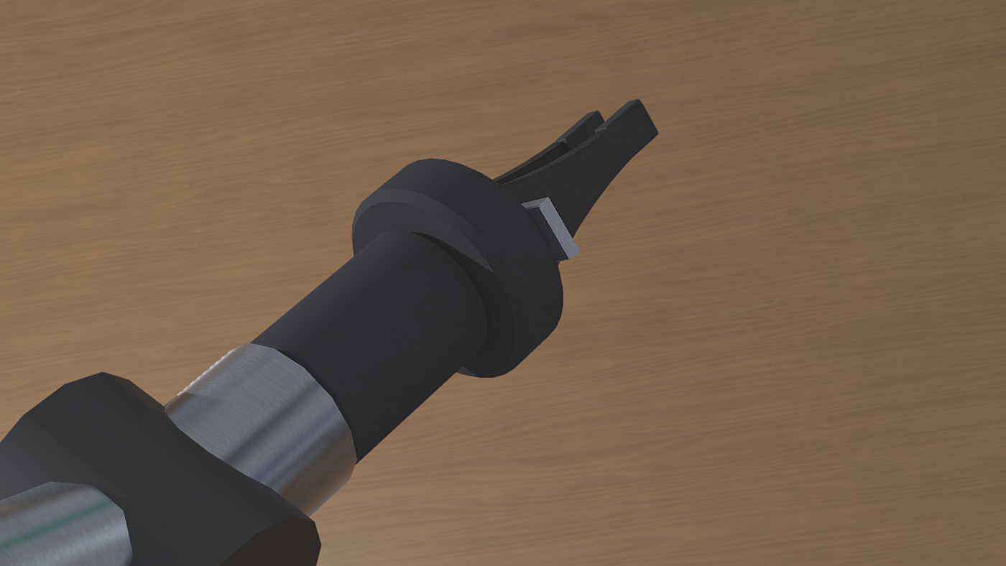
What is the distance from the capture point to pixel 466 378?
1686mm

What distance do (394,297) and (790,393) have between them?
97.2cm

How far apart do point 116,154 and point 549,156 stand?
3.608 ft

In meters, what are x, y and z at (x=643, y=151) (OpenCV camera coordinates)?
(0.118, -0.111, 1.734)

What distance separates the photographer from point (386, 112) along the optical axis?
1795mm

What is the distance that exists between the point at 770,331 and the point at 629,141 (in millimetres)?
889

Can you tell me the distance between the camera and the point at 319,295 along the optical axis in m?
0.700

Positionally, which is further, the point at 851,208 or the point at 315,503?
the point at 851,208

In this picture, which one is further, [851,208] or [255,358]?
[851,208]

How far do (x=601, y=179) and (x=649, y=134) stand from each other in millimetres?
34

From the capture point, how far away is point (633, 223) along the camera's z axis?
1711 mm

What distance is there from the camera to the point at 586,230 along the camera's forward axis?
1.716 meters

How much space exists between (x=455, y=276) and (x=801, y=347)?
3.171 feet

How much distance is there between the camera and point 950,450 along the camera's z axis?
1.588m

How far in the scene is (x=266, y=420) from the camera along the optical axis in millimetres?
656

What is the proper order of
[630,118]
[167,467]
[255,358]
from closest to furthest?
[167,467] < [255,358] < [630,118]

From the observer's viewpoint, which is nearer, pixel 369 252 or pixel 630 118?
pixel 369 252

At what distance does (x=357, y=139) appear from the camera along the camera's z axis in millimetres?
1790

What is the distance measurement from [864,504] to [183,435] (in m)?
1.020

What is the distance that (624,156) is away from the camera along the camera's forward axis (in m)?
0.780

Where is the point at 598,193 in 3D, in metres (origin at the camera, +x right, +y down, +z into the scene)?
(0.035, -0.033, 0.768)

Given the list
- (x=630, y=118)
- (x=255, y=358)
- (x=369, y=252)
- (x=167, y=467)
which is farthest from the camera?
(x=630, y=118)

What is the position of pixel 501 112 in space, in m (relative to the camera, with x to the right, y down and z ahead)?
(-0.002, -0.147, 1.774)
